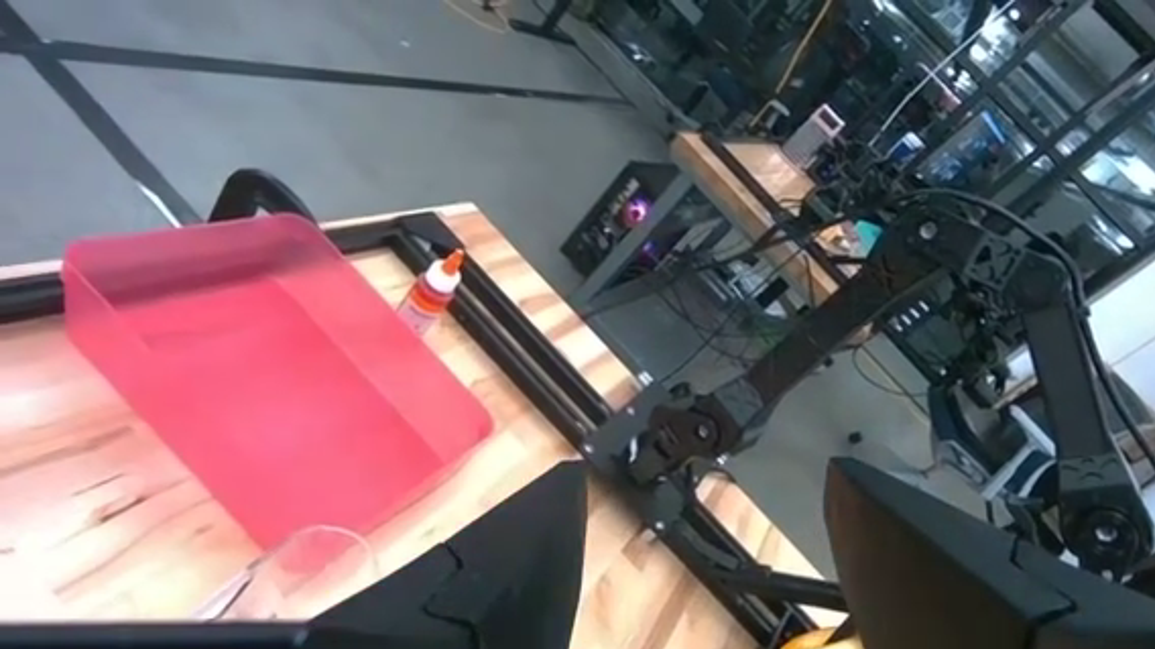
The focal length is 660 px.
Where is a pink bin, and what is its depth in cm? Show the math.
Pixel: (251, 346)
Edges: (167, 445), (355, 271)
Apparent size = sqrt((355 - 167)^2 + (445 - 271)^2) = 256 px
Actual size: about 20.0 cm
Distance = focal length * actual size / apparent size = 660 * 20.0 / 256 = 51.6 cm
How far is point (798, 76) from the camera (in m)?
4.289
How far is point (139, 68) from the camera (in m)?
1.933
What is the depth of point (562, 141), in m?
3.704
